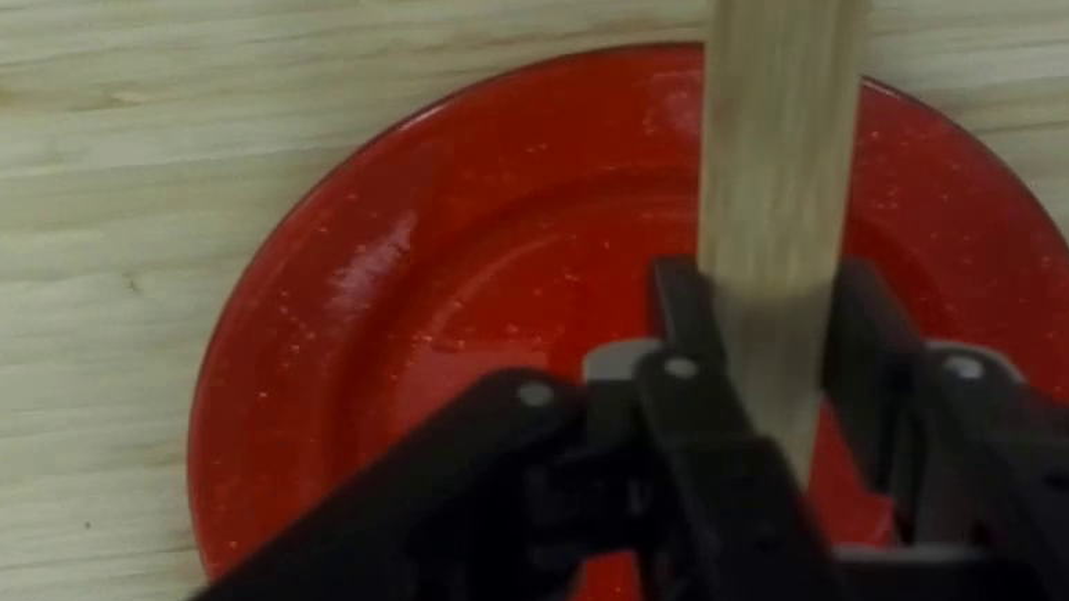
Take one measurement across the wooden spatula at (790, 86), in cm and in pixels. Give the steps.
Real size ≈ 2.2 cm
Edges: (705, 83), (857, 90)
Size in pixels = √((857 − 705)² + (90 − 83)²) = 152 px
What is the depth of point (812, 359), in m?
0.165
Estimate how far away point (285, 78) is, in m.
0.260
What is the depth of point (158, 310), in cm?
28.2
